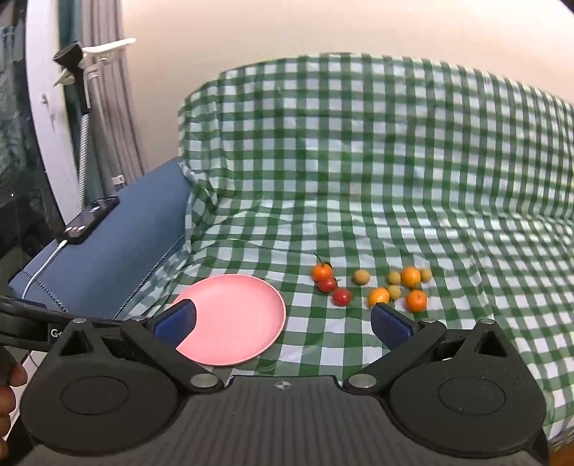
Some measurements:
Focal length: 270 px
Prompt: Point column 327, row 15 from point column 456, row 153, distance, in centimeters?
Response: I'd say 59.7 cm.

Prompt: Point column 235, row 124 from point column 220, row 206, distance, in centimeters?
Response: I'd say 24.2 cm.

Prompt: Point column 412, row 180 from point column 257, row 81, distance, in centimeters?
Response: I'd say 52.0 cm.

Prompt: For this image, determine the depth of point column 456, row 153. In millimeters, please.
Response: It's roughly 621 mm from the lens.

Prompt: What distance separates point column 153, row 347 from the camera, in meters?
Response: Around 0.069 m.

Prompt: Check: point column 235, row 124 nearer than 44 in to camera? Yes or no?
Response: yes

